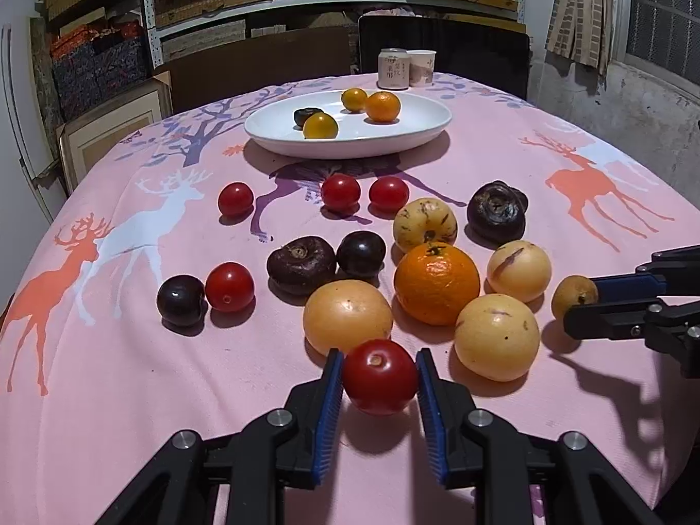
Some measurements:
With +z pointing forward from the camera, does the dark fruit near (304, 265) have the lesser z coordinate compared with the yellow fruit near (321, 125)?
Yes
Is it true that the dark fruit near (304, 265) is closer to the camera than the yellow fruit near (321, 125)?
Yes
